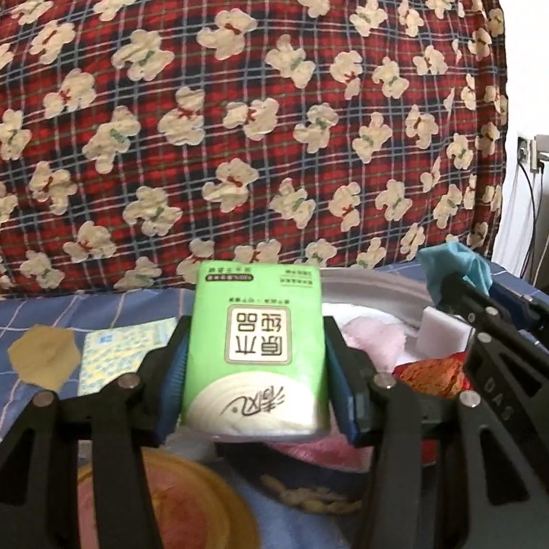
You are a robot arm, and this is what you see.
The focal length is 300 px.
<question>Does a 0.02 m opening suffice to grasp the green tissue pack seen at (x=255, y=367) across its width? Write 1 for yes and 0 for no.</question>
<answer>0</answer>
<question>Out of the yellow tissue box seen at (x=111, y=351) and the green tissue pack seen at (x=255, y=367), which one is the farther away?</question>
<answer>That would be the yellow tissue box.</answer>
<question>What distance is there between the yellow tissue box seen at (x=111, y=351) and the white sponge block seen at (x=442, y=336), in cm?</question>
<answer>~30.0 cm</answer>
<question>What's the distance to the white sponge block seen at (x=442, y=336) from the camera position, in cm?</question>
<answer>Estimated at 24.0 cm.</answer>
